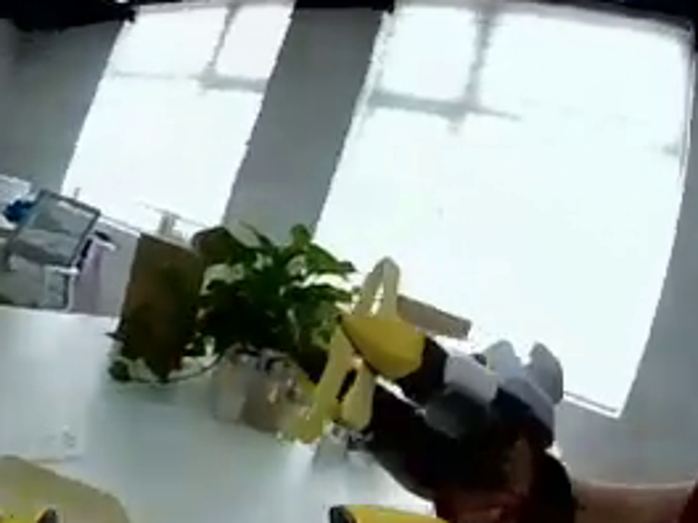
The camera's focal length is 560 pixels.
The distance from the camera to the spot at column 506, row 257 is 249.4 centimeters.
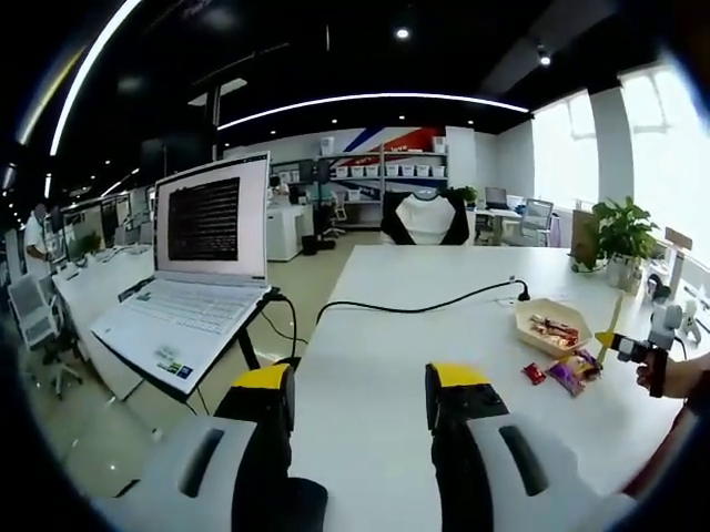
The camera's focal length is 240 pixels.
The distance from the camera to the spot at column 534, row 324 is 40.9 centimeters.
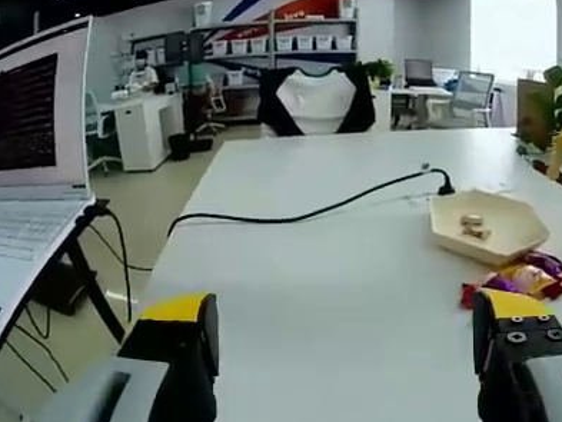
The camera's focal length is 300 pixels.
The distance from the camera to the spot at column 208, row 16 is 410.7 centimeters.
